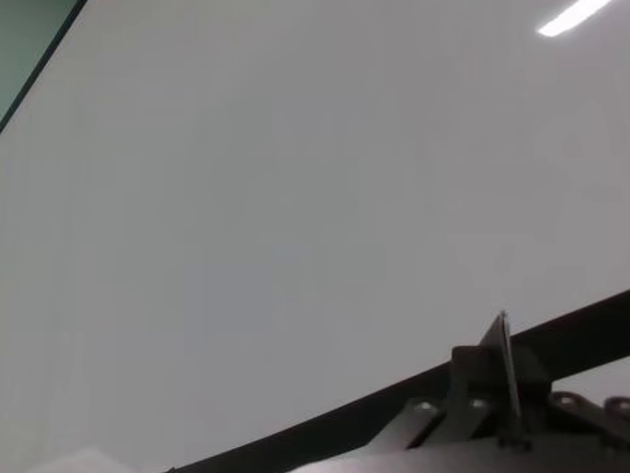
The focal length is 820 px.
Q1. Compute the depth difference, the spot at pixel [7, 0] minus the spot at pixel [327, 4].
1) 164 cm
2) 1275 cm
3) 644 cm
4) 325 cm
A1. 1

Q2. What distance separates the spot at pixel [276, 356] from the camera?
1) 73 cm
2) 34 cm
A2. 2

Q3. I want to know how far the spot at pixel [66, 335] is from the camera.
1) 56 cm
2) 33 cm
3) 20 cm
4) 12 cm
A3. 1

